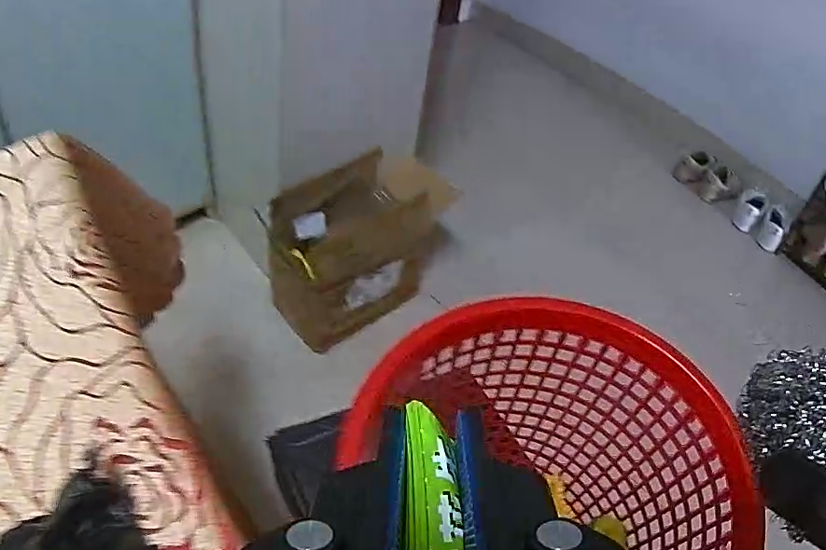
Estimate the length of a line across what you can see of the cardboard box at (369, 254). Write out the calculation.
True size ≈ 28.7 cm
Endpoints: (321, 175), (399, 303)
Size in the image = √((399 - 321)² + (303 - 175)²) = 150 px
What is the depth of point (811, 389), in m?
0.133
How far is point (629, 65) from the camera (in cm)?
180.7
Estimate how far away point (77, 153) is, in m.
0.356
